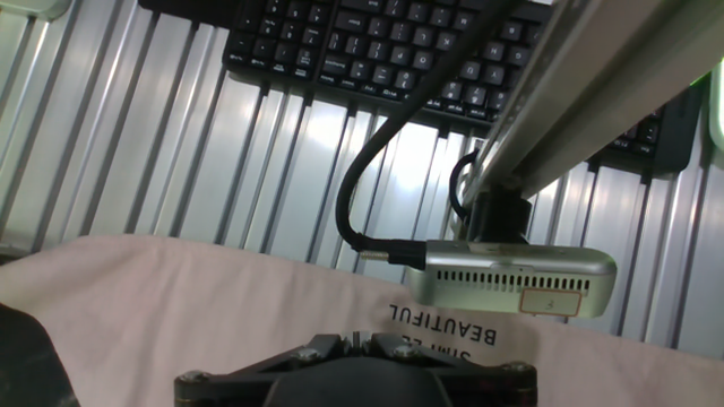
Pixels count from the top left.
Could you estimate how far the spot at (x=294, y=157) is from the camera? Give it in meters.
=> around 0.432 m
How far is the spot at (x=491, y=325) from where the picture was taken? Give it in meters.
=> around 0.388 m
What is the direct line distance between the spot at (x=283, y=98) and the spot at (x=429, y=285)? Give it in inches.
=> around 10.6 in
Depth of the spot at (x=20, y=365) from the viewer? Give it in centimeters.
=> around 42.5 cm
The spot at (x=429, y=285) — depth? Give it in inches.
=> around 8.8 in
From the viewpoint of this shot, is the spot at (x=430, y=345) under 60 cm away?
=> yes
